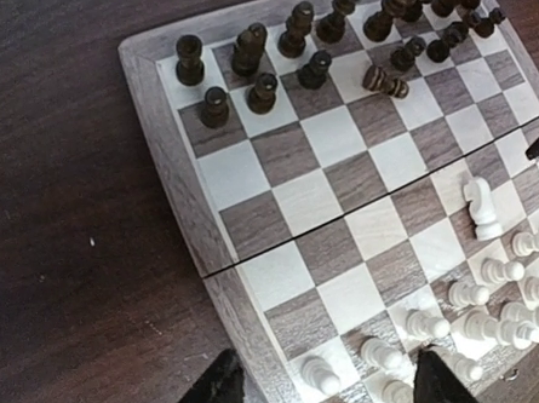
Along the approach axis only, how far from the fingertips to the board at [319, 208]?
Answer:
Roughly 12.5 cm
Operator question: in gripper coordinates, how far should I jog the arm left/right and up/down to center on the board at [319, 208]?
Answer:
Left by 0.6 cm; down by 2.7 cm
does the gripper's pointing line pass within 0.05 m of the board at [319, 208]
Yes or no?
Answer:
Yes
